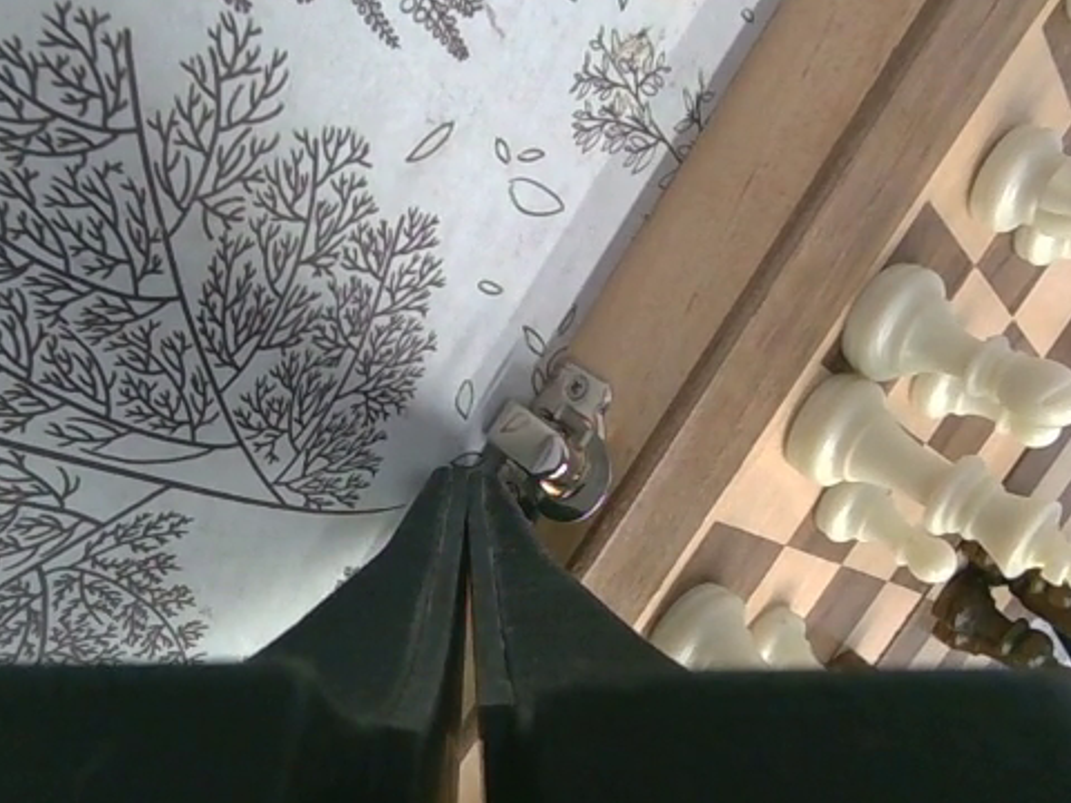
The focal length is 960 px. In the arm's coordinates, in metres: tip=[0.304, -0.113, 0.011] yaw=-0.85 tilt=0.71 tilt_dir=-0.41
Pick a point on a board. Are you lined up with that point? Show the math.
Board: at (958, 59)
Where the gripper would land if it went straight down: (455, 476)
Error right in the image: about 0.066 m
Error up in the image: about 0.062 m
Image right, in the arm's axes = (cos(yaw), sin(yaw)) = (cos(-0.85), sin(-0.85)) = (0.660, -0.751)
Image up, in the arm's axes = (-sin(yaw), cos(yaw)) = (0.751, 0.660)
Move = error right * image right + error up * image up = 0.066 * (0.660, -0.751) + 0.062 * (0.751, 0.660) = (0.090, -0.009) m
Target = tip + move = (0.304, -0.113) + (0.090, -0.009) = (0.394, -0.122) m
Length of the move = sqrt(0.090^2 + (-0.009)^2) = 0.090 m
Lined up (within 0.02 m)? 0.090 >= 0.02, so no
